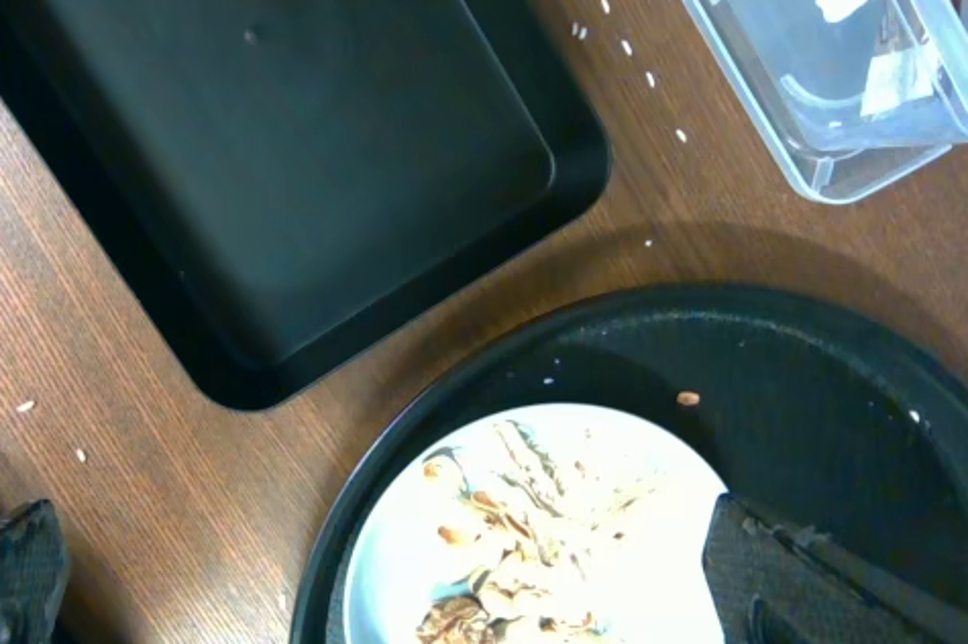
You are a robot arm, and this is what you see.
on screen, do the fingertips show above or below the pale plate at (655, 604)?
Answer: above
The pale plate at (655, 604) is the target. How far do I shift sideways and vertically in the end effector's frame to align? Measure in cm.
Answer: 12.7 cm to the right and 19.7 cm down
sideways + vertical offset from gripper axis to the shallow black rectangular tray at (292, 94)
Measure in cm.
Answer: 4.2 cm to the left and 2.6 cm up
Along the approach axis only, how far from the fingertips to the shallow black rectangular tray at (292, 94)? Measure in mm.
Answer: 224 mm
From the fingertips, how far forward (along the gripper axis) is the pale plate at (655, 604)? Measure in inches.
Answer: 5.8 in
